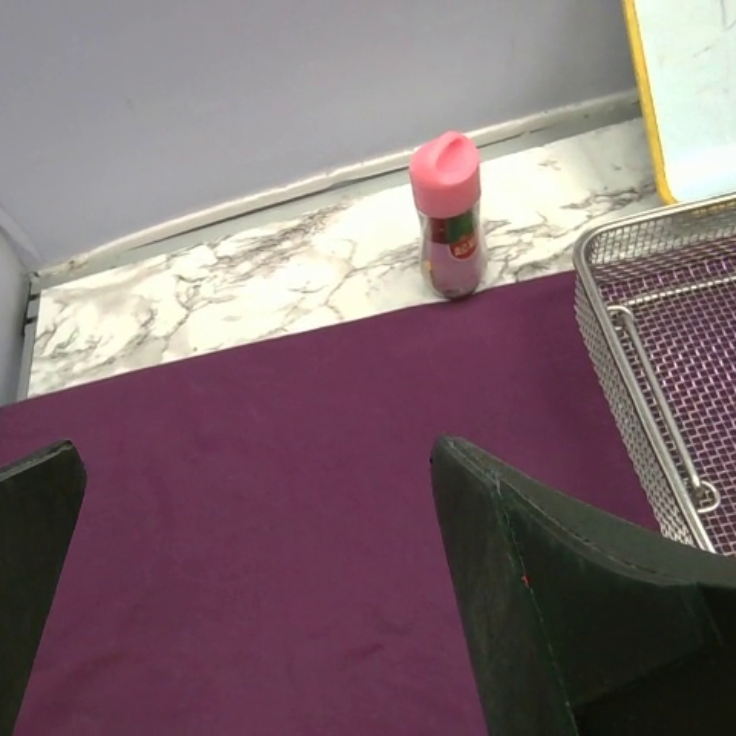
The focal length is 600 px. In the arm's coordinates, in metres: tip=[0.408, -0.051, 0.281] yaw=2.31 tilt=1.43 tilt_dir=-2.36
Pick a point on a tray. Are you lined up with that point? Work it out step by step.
Tray: pixel (672, 279)
Going straight down, the gripper lands at: (391, 621)
Error right in the picture ≈ 0.216 m
Error up in the picture ≈ 0.209 m
Picture right, in the arm's axes = (cos(yaw), sin(yaw)) = (cos(2.31), sin(2.31)) = (-0.674, 0.739)
Picture up, in the arm's axes = (-sin(yaw), cos(yaw)) = (-0.739, -0.674)
Move = error right × picture right + error up × picture up = 0.216 × (-0.674, 0.739) + 0.209 × (-0.739, -0.674) = (-0.300, 0.019) m
New position = tip + move = (0.408, -0.051) + (-0.300, 0.019) = (0.108, -0.032) m
Distance to move = √((-0.300)² + 0.019²) = 0.301 m
Lined up (within 0.02 m)? 0.301 ≥ 0.02, so no
